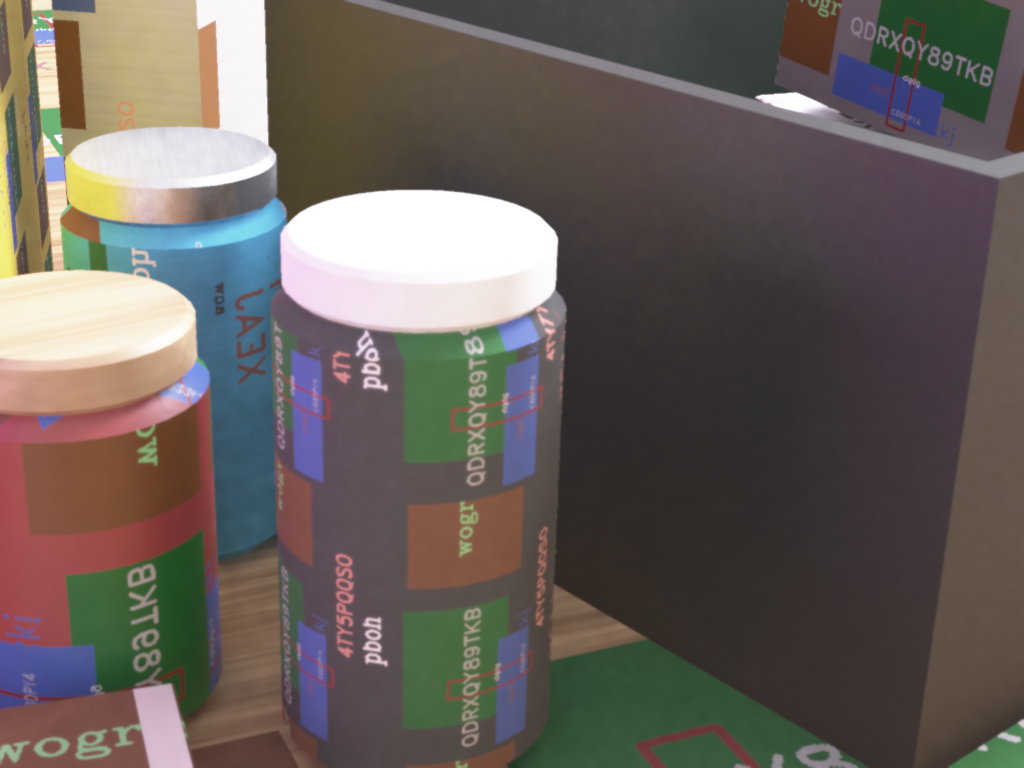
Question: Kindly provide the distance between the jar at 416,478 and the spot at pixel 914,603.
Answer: 13.5 centimetres

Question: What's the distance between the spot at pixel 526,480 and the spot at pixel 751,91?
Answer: 39.7 centimetres

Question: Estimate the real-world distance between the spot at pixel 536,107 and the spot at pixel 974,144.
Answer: 19.0 centimetres

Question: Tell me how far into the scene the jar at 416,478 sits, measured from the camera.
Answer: 41.1 centimetres

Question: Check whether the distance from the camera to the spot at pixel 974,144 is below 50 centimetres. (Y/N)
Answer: N

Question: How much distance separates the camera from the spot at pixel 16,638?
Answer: 44.3 centimetres

